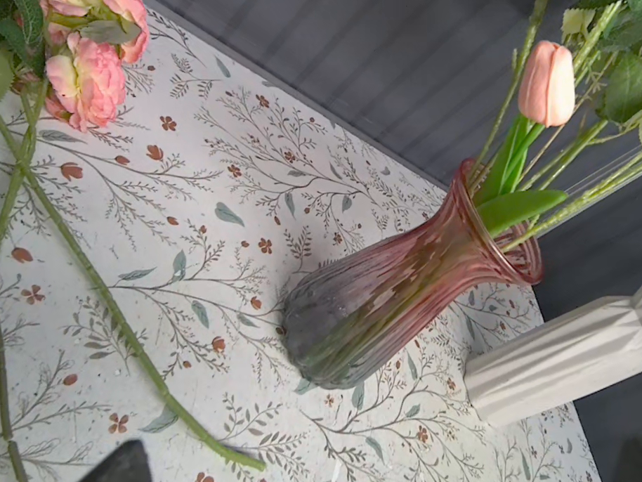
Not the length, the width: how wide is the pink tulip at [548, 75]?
3.1cm
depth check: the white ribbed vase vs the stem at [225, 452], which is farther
the white ribbed vase
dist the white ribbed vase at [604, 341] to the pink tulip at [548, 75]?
33.3cm
